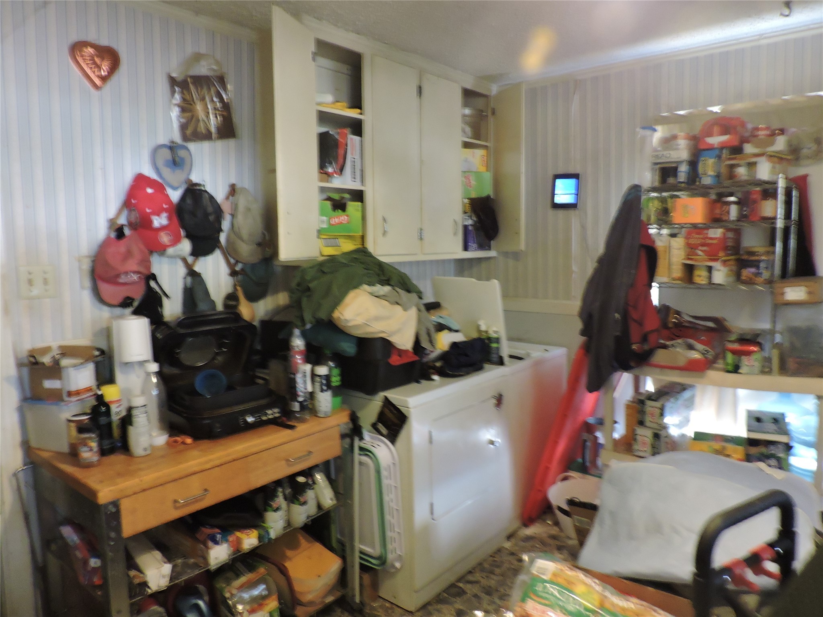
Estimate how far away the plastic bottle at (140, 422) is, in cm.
181.5
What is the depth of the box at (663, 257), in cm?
268.2
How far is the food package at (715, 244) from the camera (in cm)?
267.1
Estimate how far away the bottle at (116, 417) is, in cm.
196.8
